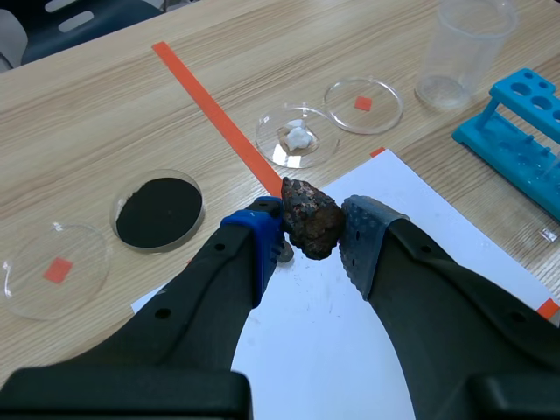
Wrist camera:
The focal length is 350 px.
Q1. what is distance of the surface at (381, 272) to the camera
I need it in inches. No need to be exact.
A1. 4in

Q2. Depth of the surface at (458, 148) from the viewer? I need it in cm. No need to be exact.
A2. 37cm

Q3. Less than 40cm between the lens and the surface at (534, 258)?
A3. Yes

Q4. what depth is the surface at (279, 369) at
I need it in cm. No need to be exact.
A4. 26cm

